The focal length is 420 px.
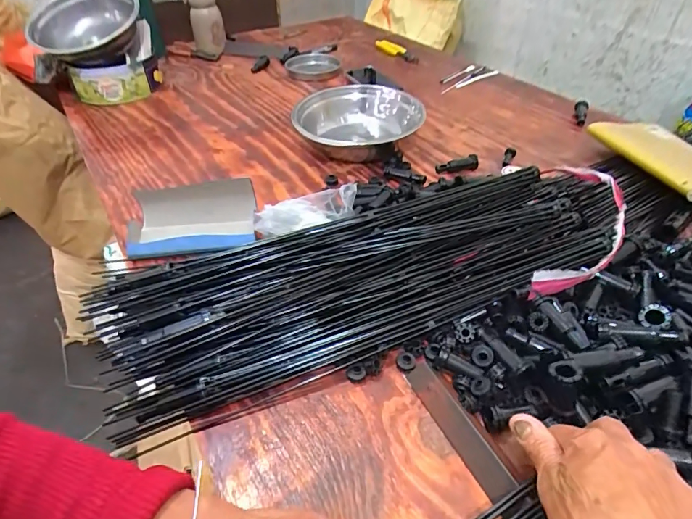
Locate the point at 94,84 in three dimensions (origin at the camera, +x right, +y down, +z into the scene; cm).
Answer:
(-57.2, -39.8, 94.7)

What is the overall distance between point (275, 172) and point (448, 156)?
0.304 meters

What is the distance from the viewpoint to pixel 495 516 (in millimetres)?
306

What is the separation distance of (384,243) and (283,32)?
1162 millimetres

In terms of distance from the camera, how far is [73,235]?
109.9 centimetres

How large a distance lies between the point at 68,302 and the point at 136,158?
0.860m

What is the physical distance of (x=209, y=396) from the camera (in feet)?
1.271

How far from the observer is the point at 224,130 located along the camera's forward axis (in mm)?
848

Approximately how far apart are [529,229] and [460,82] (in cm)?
58.9

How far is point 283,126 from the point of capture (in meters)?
0.846

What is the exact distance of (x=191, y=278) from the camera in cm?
44.3

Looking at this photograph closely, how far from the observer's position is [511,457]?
1.174 feet

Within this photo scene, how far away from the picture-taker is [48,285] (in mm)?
1651

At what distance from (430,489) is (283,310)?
210 millimetres

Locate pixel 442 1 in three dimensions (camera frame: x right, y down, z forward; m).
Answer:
(0.353, -0.948, 1.531)

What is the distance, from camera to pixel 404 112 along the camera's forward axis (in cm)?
74.4

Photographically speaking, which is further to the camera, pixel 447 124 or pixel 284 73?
pixel 284 73

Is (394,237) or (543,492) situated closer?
(543,492)

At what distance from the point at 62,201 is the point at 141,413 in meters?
0.936

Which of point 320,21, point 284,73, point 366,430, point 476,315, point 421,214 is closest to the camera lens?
point 366,430

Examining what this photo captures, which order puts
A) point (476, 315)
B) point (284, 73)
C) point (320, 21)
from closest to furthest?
point (476, 315), point (284, 73), point (320, 21)

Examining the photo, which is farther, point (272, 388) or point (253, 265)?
point (253, 265)

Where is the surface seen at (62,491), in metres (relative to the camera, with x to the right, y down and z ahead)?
(-0.192, 0.157, 0.282)
